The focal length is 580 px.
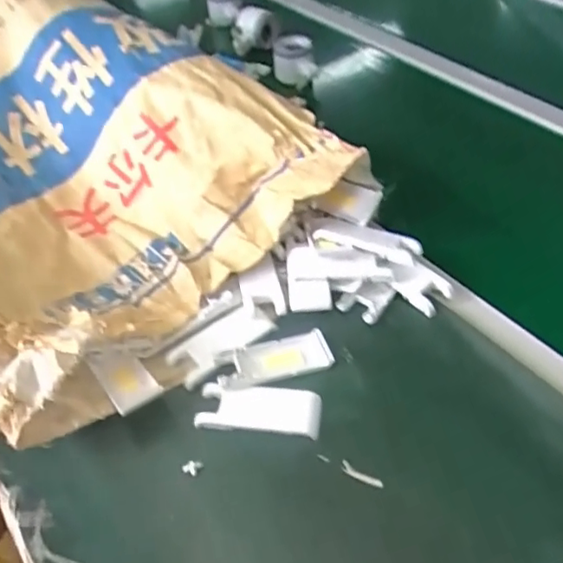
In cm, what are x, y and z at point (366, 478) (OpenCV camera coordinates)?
(6.7, 15.5, 45.2)

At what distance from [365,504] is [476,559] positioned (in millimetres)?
85

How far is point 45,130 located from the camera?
69.2 centimetres

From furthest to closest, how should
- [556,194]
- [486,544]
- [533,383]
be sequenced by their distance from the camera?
1. [556,194]
2. [533,383]
3. [486,544]

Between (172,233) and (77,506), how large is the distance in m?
0.283

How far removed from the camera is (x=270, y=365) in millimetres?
524

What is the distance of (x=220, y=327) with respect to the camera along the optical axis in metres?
0.558

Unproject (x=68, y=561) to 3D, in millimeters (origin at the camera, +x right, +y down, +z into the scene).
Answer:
(-156, 205, 422)

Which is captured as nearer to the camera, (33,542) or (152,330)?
(33,542)

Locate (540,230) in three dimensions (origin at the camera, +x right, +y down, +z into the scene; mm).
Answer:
(582, -114, 1298)

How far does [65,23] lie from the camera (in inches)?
29.80

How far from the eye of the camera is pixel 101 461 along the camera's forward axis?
0.485 meters

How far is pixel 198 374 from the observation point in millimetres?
524

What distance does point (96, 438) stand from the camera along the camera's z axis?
19.58 inches

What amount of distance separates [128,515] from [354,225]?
346mm

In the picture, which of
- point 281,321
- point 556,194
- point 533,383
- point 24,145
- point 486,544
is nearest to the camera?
point 486,544

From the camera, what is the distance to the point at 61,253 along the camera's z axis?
0.612 metres

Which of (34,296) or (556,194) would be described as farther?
(556,194)

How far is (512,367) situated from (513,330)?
0.042 metres

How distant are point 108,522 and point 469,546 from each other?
27.0 centimetres

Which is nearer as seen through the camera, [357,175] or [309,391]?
[309,391]

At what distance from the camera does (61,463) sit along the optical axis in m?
0.484

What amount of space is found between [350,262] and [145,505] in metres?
0.287
